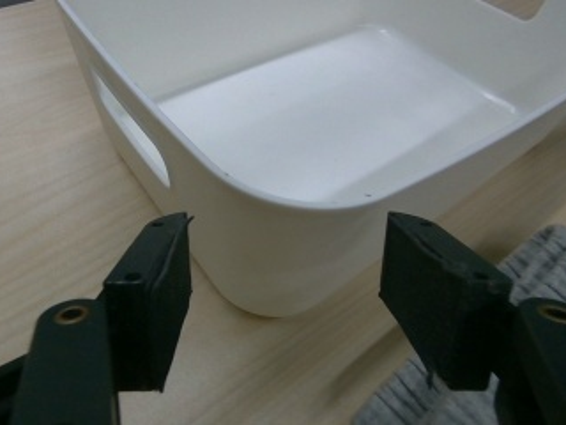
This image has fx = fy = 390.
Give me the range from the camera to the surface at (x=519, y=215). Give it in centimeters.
Around 23.9 centimeters
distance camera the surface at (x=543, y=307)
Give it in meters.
Around 0.068 meters
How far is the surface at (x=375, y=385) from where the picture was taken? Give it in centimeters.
Around 16.7 centimeters
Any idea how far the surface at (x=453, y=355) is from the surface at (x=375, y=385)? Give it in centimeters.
Around 10.4 centimeters
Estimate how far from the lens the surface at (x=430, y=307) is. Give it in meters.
Around 0.081 meters
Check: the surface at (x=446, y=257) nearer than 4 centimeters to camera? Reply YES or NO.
NO
